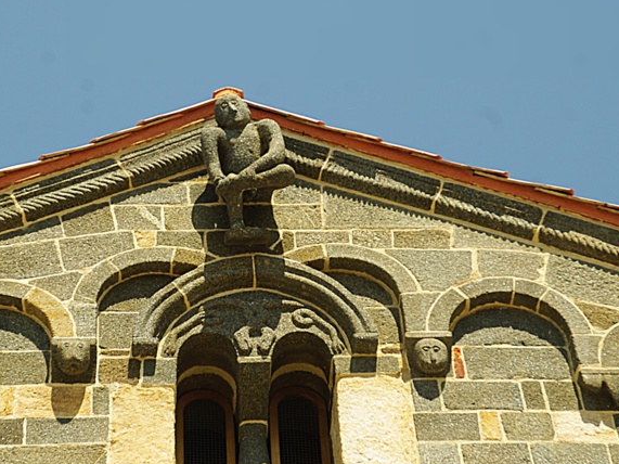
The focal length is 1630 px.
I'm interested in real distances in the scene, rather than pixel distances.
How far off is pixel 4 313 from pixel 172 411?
5.07 ft

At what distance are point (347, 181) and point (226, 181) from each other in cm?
115

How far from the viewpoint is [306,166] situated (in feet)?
43.5

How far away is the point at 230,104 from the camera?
13.1 metres

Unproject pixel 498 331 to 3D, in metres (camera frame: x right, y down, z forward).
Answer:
(1.42, 0.75, 12.35)

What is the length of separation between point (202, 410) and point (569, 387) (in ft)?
9.02

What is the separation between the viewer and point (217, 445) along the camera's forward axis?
12.1m

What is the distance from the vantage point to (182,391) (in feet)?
40.5

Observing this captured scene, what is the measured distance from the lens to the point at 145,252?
12.6m

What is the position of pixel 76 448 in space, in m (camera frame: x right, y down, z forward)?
(-1.62, 1.51, 11.34)

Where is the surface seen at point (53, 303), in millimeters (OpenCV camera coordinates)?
(-1904, 529, 12117)

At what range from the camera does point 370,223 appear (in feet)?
42.5

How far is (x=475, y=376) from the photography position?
12.0m

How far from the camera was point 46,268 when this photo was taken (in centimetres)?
1240

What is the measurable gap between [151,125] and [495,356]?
343 centimetres

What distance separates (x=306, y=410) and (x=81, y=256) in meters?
2.08

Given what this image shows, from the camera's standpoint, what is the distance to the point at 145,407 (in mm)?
11630

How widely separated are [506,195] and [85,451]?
4.05 m
